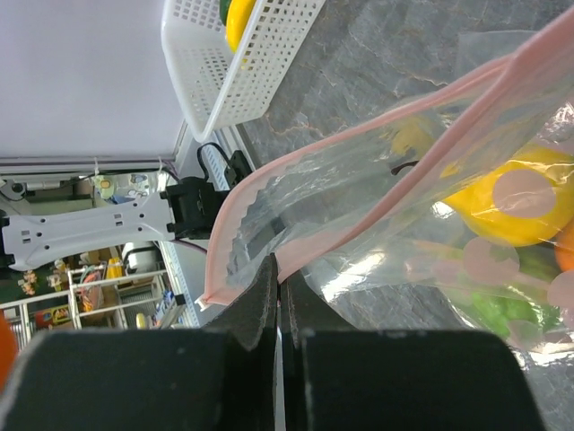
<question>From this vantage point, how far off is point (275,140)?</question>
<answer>20.7 in</answer>
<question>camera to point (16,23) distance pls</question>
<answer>19.8 in</answer>
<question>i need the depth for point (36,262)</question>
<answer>16.3 in</answer>
